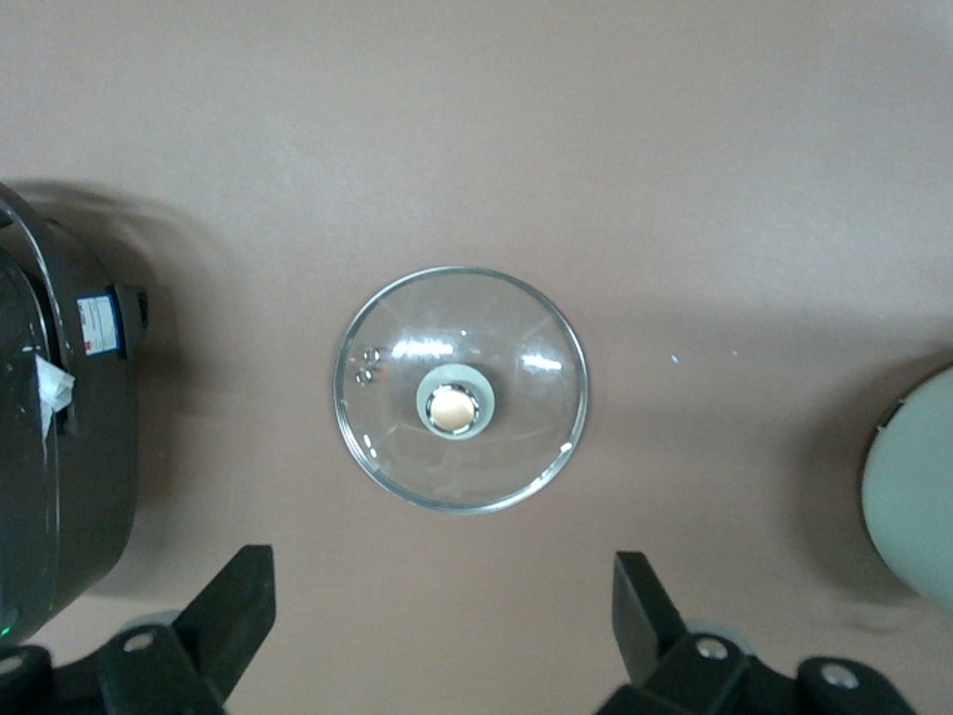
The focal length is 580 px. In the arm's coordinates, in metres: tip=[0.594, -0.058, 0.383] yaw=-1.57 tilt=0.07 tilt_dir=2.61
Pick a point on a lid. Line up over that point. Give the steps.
Lid: at (462, 380)
Where the gripper would land: (484, 374)
Error right in the picture ≈ -0.019 m
Error up in the picture ≈ -0.004 m
Picture right, in the arm's axes = (cos(yaw), sin(yaw)) = (cos(-1.57), sin(-1.57)) = (0.001, -1.000)
Picture up, in the arm's axes = (-sin(yaw), cos(yaw)) = (1.000, 0.001)
Move = error right × picture right + error up × picture up = -0.019 × (0.001, -1.000) + (-0.004) × (1.000, 0.001) = (-0.004, 0.019) m
Target = tip + move = (0.594, -0.058) + (-0.004, 0.019) = (0.590, -0.039) m
Distance to move = √((-0.004)² + 0.019²) = 0.019 m
Lined up already (within 0.02 m)? 0.019 < 0.02, so yes
